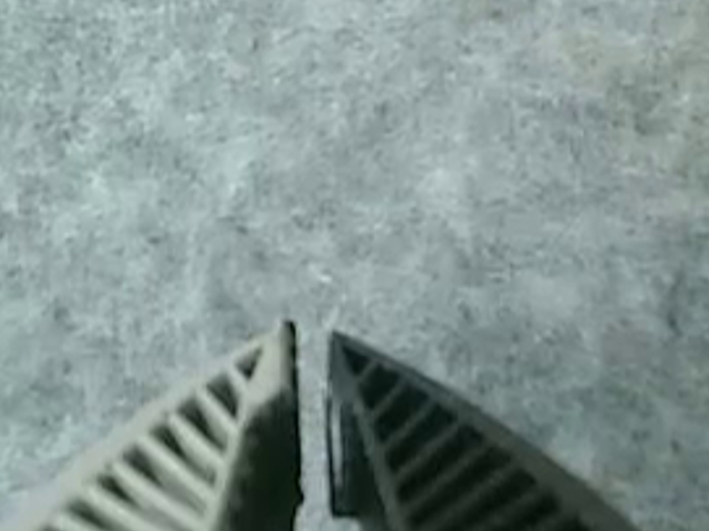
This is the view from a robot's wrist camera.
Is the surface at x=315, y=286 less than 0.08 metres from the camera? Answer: No.
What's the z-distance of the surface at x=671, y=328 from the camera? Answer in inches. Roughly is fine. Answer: About 7 inches.
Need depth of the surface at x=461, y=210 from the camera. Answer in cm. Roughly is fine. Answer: About 18 centimetres.
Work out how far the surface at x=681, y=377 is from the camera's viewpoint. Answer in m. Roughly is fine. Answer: About 0.17 metres.
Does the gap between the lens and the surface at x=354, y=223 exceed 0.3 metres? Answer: No.
